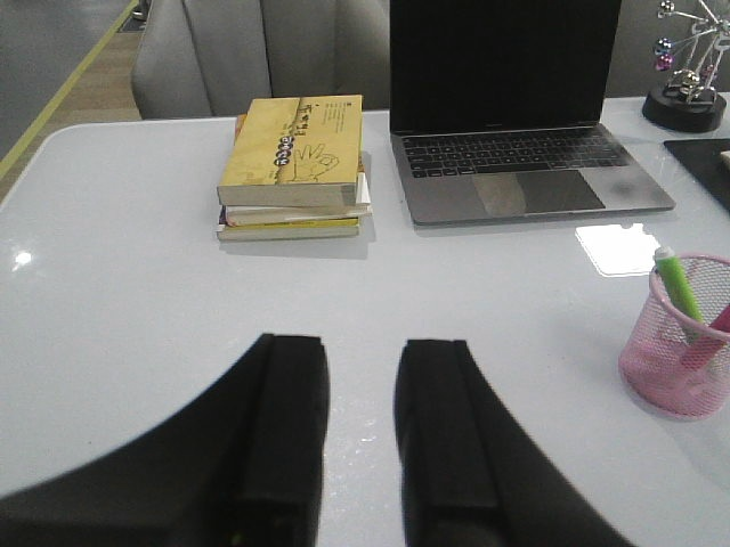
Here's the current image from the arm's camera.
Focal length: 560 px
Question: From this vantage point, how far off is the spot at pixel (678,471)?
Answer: 403 mm

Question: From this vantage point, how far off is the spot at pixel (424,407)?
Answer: 91 mm

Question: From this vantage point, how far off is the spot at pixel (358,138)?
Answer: 643 mm

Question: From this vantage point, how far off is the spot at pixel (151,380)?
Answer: 468 mm

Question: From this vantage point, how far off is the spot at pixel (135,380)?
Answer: 468 mm

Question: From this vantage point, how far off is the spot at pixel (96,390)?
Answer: 461 mm

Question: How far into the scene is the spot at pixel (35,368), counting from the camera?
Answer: 478 mm

